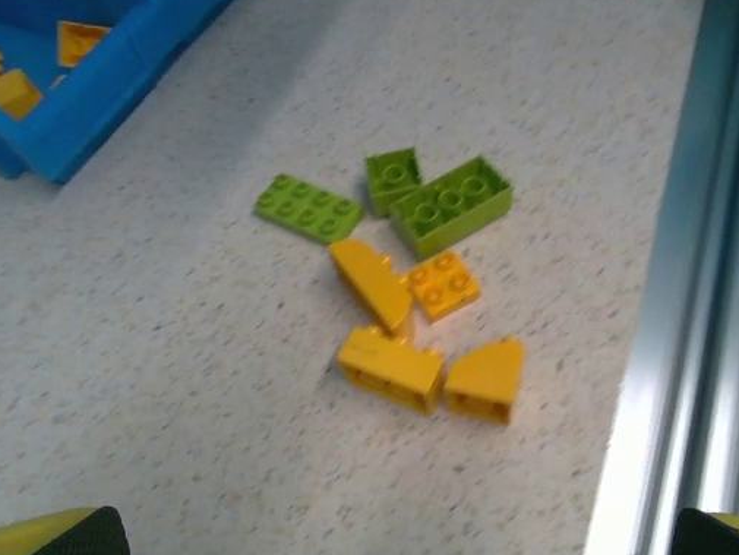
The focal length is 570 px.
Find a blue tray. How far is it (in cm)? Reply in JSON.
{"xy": [154, 16], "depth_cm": 39.4}
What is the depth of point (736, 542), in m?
0.08
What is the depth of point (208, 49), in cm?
45.0
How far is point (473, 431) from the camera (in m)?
0.28
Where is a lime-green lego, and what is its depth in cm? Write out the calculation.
Position in the image: (470, 196)
Edges: (401, 236), (502, 178)
Size in the image = √((502 - 401)² + (236 - 178)²) = 116 px
Physical size ≈ 6.7 cm
Distance from the camera = focal length · physical size / size in the image = 570 · 6.7 / 116 = 32.9 cm
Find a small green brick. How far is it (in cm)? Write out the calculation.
Position in the image: (392, 172)
Edges: (369, 188), (421, 176)
Size in the image = √((421 - 369)² + (188 - 176)²) = 53 px
Physical size ≈ 3.1 cm
Distance from the camera = focal length · physical size / size in the image = 570 · 3.1 / 53 = 33.3 cm
